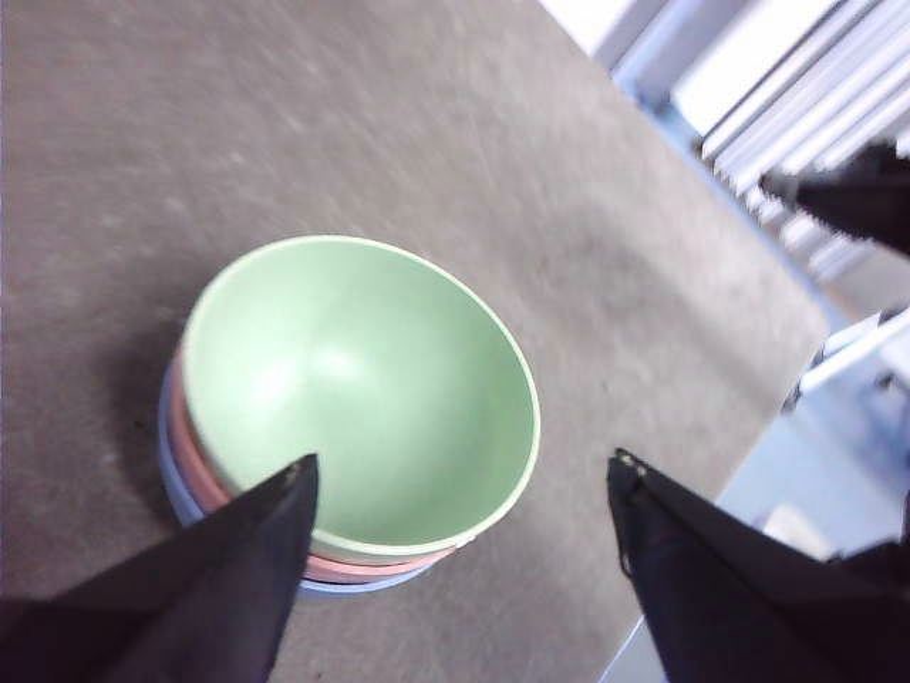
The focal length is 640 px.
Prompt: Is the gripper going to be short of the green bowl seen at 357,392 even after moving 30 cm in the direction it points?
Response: no

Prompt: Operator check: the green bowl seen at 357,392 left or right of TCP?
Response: left

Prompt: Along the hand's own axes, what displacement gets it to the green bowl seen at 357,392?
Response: 6.0 cm left; 8.0 cm down; 21.3 cm forward

